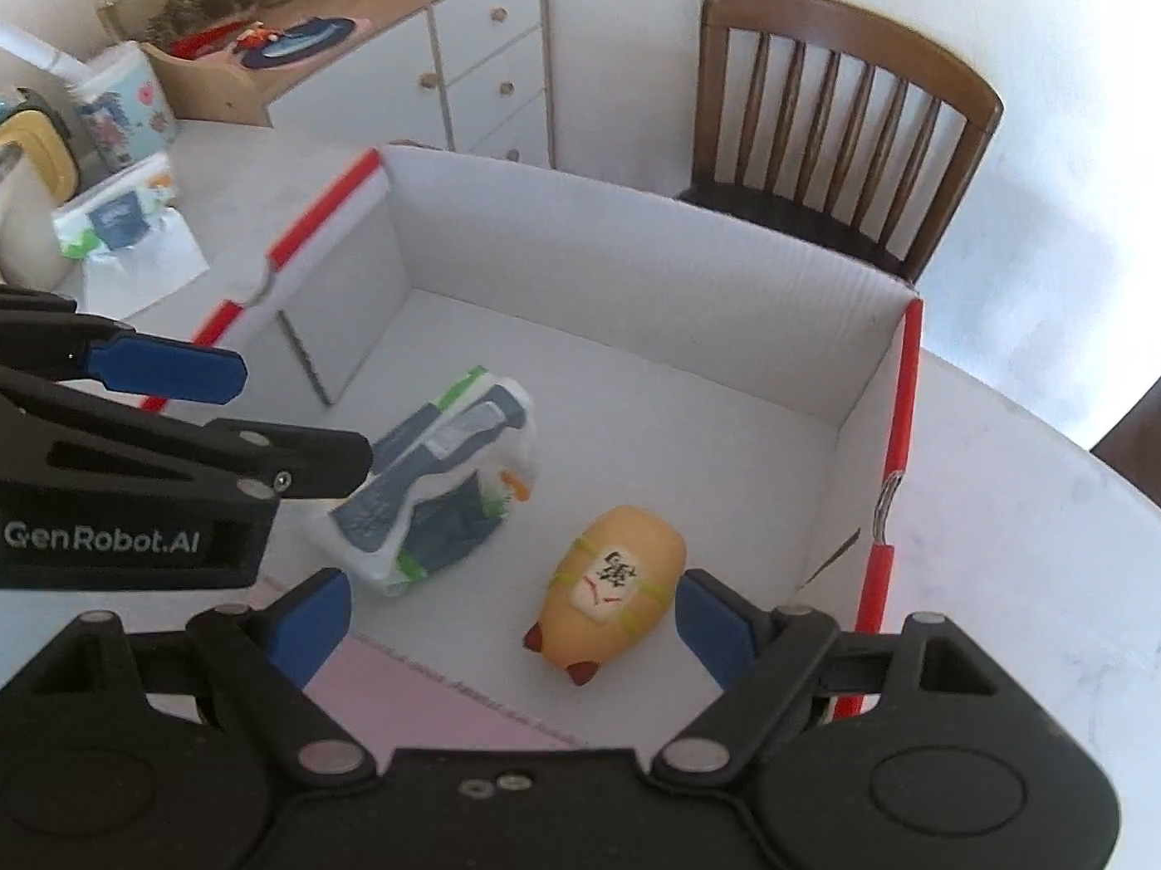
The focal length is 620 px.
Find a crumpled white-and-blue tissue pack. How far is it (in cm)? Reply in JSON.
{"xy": [438, 482], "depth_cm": 24.5}
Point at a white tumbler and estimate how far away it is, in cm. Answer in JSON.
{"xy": [7, 217], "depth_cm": 35.7}
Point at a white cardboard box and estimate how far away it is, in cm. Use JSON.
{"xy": [613, 266], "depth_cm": 29.5}
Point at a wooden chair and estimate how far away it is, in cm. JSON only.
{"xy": [850, 22], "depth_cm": 61.6}
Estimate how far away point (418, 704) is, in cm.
25.5
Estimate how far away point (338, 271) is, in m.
0.30
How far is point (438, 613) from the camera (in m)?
0.28
